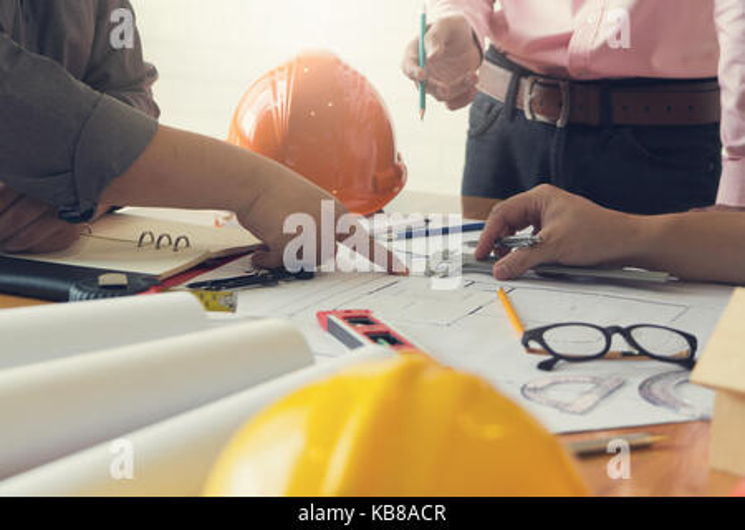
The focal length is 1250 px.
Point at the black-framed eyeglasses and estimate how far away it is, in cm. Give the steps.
Pixel: (603, 342)
Endpoints: (523, 342), (697, 345)
Size in the image = sqrt((697 - 523)^2 + (345 - 342)^2) = 174 px
Actual size ≈ 15.3 cm
Depth = focal length * actual size / size in the image = 1250 * 15.3 / 174 = 109.9 cm
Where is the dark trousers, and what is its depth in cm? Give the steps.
Pixel: (591, 161)
Endpoints: (469, 148), (720, 174)
Size in the image = sqrt((720 - 469)^2 + (174 - 148)^2) = 252 px
Actual size ≈ 34.6 cm
Depth = focal length * actual size / size in the image = 1250 * 34.6 / 252 = 171.6 cm
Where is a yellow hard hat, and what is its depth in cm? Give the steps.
Pixel: (394, 441)
Endpoints: (229, 444), (557, 441)
Size in the image = sqrt((557 - 229)^2 + (444 - 441)^2) = 328 px
Actual size ≈ 18.1 cm
Depth = focal length * actual size / size in the image = 1250 * 18.1 / 328 = 69.0 cm
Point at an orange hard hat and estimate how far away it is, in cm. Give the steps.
Pixel: (323, 130)
Endpoints: (257, 81), (403, 187)
Size in the image = sqrt((403 - 257)^2 + (187 - 81)^2) = 180 px
Actual size ≈ 22.9 cm
Depth = focal length * actual size / size in the image = 1250 * 22.9 / 180 = 159.0 cm
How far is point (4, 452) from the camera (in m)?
0.812
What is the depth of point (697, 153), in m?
1.696
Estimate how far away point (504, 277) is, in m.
1.313
